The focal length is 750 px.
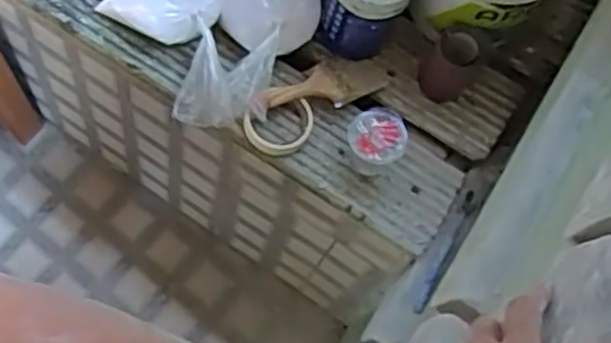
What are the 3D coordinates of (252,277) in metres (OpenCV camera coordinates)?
(-0.112, 0.214, 1.545)

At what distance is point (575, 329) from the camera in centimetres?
46.2

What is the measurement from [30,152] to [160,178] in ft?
1.06

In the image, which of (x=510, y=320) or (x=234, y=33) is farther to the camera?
(x=234, y=33)

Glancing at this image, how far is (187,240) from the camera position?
154.7 centimetres

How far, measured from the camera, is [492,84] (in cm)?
115.4

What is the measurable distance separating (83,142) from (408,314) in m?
0.87

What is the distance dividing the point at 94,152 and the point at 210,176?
17.05 inches

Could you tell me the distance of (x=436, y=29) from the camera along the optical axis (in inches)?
43.21

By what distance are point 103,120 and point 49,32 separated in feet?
0.88

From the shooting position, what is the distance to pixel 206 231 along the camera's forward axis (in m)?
1.54

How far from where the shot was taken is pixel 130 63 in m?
1.08

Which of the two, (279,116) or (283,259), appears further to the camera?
(283,259)

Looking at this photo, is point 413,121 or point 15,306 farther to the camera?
point 413,121

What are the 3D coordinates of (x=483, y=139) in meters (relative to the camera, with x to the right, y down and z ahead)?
(0.248, -0.048, 1.133)

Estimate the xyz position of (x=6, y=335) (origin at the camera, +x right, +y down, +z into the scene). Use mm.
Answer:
(-122, 67, 297)

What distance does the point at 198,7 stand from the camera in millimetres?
1034

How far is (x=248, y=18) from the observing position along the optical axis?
1.06 meters

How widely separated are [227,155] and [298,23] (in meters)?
0.23

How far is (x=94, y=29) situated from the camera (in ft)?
3.57

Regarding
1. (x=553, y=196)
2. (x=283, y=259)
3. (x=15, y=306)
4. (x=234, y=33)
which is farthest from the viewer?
(x=283, y=259)

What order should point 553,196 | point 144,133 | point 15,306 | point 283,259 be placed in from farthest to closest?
point 283,259
point 144,133
point 553,196
point 15,306

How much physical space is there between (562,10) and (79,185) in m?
0.98
